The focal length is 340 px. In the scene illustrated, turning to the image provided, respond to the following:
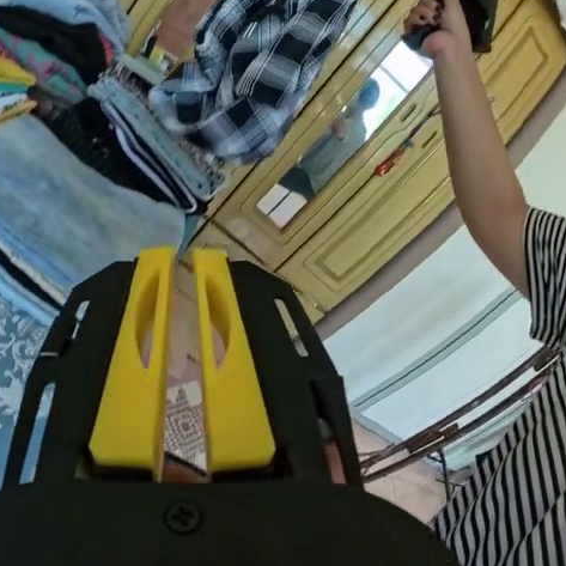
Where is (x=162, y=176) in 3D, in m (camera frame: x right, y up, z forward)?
(-0.261, 0.239, 0.689)

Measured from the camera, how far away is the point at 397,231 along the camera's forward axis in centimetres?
149.5

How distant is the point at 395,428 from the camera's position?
2360mm

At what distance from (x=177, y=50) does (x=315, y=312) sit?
1.359m

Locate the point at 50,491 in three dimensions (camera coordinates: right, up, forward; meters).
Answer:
(-0.037, -0.038, 0.043)

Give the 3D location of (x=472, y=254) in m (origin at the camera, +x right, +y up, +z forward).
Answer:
(0.851, 0.112, 1.417)

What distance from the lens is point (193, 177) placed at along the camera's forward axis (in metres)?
0.714

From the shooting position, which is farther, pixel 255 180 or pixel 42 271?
pixel 255 180

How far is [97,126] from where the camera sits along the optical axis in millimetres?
638

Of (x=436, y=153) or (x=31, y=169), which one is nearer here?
(x=31, y=169)

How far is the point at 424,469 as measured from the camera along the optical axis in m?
2.936

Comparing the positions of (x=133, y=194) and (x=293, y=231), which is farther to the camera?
(x=293, y=231)

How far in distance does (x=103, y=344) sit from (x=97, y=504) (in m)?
0.042

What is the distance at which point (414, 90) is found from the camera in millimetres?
1124

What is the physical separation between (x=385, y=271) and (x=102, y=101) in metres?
1.376

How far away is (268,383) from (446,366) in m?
2.094

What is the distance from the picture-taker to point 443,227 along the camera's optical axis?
4.652ft

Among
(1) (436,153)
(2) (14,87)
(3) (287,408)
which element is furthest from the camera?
(1) (436,153)

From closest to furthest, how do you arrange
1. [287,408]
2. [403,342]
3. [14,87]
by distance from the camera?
1. [287,408]
2. [14,87]
3. [403,342]

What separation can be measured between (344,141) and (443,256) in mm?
651

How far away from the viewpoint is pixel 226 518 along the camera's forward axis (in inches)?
1.93

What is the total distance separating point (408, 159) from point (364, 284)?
0.630 meters

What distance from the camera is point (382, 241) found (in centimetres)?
152.5
